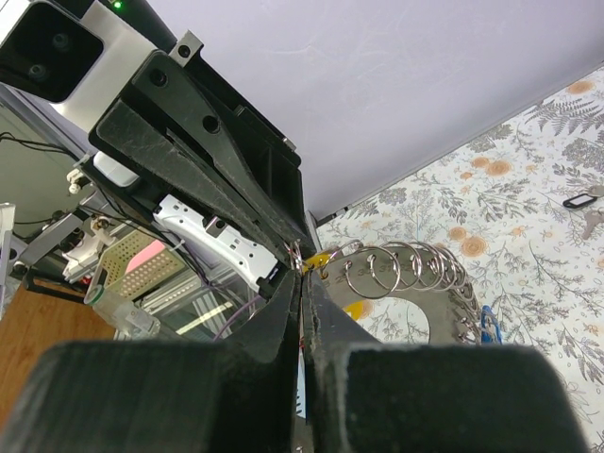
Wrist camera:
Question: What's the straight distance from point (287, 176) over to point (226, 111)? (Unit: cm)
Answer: approx 5.0cm

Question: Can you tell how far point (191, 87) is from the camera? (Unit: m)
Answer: It's about 0.178m away.

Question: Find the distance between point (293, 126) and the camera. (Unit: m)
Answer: 0.746m, roughly.

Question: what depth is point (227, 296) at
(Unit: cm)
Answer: Maybe 83.2cm.

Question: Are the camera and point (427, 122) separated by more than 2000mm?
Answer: No

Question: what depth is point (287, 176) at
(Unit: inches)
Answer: About 8.8in.

